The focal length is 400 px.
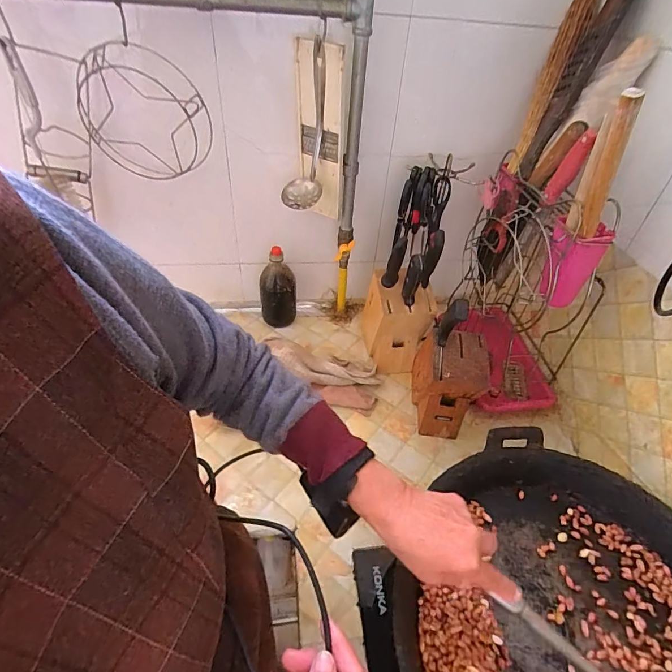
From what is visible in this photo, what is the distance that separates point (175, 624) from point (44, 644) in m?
0.076

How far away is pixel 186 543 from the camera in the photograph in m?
0.246

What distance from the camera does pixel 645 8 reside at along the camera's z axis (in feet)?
1.672

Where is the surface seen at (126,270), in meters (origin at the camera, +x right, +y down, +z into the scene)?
(-0.129, -0.041, 0.248)

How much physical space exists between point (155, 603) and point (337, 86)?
0.644 meters

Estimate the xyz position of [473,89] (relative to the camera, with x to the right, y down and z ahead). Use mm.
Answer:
(325, -583, 914)

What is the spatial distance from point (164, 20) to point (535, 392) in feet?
2.893

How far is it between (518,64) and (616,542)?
0.832 m

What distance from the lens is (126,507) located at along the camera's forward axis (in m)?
0.217

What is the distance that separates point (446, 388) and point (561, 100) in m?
0.473

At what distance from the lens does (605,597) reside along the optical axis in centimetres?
48.8

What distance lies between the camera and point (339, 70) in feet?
1.864

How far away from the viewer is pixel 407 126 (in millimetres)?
1202

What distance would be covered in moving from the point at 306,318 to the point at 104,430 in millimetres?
751

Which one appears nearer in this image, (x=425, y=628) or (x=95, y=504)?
(x=95, y=504)

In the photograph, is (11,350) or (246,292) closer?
(11,350)

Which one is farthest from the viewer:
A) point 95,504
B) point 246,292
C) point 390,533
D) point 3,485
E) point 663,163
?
point 246,292

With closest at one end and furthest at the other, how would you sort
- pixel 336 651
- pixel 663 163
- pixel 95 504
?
pixel 95 504
pixel 336 651
pixel 663 163

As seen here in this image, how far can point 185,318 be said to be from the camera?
302 millimetres

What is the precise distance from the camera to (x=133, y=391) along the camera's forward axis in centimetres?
21.8

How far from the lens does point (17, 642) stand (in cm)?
17.5

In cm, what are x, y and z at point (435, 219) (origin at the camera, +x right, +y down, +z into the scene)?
(18.7, -22.0, 73.9)

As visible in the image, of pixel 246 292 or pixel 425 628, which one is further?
pixel 246 292
